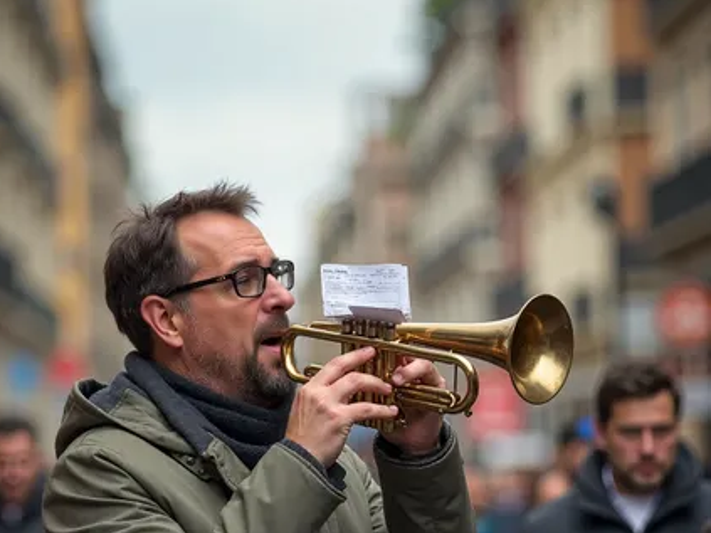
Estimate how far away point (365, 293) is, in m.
3.877
